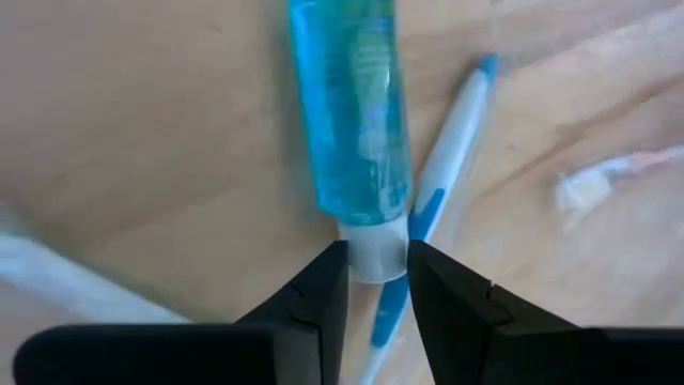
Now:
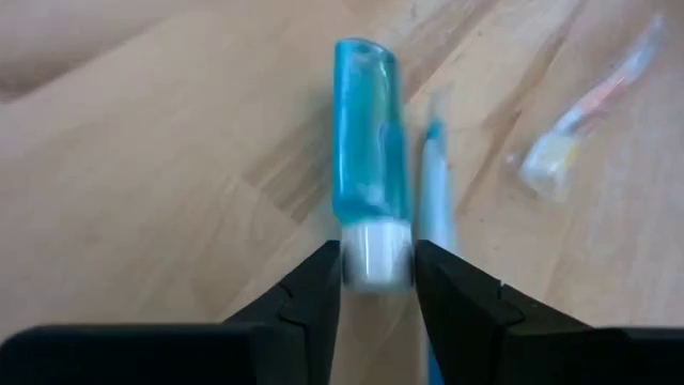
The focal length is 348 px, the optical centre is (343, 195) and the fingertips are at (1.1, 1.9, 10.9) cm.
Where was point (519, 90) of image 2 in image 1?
[602, 115]
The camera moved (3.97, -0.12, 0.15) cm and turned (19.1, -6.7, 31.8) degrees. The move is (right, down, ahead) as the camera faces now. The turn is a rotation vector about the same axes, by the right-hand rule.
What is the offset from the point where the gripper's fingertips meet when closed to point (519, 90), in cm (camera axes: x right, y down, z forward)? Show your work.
In image 1: (602, 115)
Lens distortion: small
Without the rotation = (602, 115) rotated by (-19.1, 6.7, -31.8) degrees = (590, 90)
Disparity in x = 590 - 519 = 71 px
Pixels from centre = 590 - 343 = 247 px
Depth = (focal length * move right - pixels from centre * move ahead) / disparity = (348 * 3.97 - 247 * 0.15) / 71 = (1381.56 - 37.05) / 71 = 1344.51 / 71 = 18.9 cm
Right of the camera = (x - centre x) * depth / focal length = (519 - 343) * 18.9 / 348 = 9.6 cm
Down from the camera = (y - centre y) * depth / focal length = (90 - 195) * 18.9 / 348 = -5.7 cm
From the fingertips = (right, down, depth) - fingertips = (9.6, -5.7, 18.9) - (1.1, 1.9, 10.9) = (8.5, -7.6, 8.0) cm
Between the fingers? no
